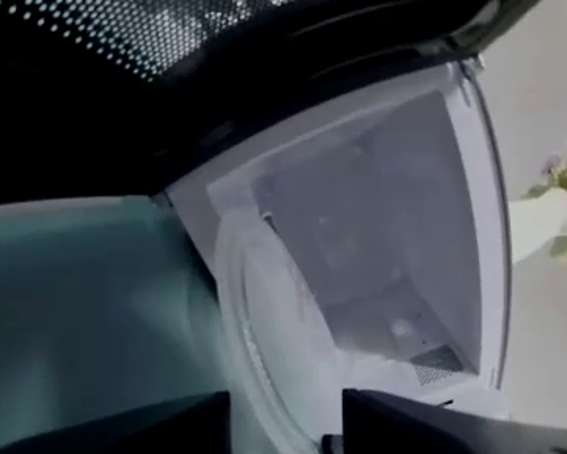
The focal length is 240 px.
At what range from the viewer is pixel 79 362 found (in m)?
0.084

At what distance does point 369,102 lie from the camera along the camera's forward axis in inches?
5.74

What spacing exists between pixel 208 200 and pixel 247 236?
3.8 cm

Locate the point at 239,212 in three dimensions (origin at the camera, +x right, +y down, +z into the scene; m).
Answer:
(-0.032, -0.011, 0.173)

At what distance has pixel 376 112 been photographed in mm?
150

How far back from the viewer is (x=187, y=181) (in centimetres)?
16.0

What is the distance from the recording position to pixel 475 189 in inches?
5.96

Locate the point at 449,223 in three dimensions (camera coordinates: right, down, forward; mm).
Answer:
(141, -8, 181)

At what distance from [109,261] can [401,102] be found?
0.207 meters

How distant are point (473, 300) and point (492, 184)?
107 mm

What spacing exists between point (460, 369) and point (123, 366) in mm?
312

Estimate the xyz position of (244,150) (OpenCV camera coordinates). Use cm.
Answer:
(-2.5, -5.0, 15.3)

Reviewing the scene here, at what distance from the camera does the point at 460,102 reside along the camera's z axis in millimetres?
139

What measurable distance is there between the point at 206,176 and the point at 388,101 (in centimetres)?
13.0

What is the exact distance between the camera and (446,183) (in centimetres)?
17.2

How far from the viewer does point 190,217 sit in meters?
0.168

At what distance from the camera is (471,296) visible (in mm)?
179

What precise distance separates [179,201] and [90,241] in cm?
7.2
